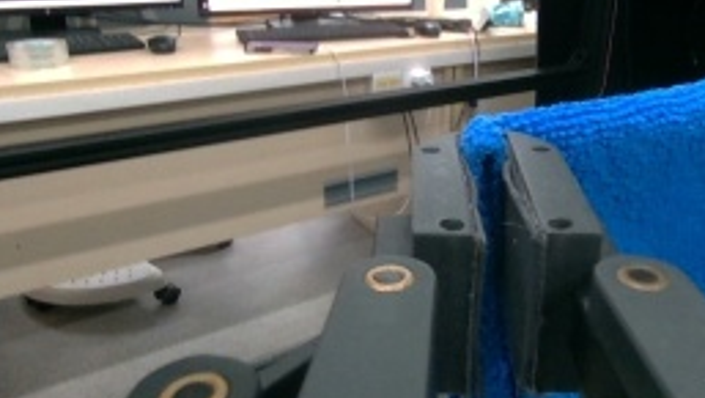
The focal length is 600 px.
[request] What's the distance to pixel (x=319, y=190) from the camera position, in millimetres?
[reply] From where the picture was taken, pixel (x=319, y=190) is about 1506 mm away.
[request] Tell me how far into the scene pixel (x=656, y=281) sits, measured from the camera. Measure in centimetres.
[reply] Seen from the camera, pixel (x=656, y=281) lies at a depth of 6.9 cm.
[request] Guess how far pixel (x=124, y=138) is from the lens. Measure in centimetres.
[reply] From where the picture was taken, pixel (x=124, y=138) is about 91.5 cm away.
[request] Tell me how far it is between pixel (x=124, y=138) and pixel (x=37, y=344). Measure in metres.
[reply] Straight-line distance, pixel (x=124, y=138) to pixel (x=37, y=344): 0.984 m.
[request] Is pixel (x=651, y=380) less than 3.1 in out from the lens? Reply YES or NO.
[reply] YES.
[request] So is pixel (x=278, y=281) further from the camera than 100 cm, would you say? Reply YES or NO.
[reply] YES.
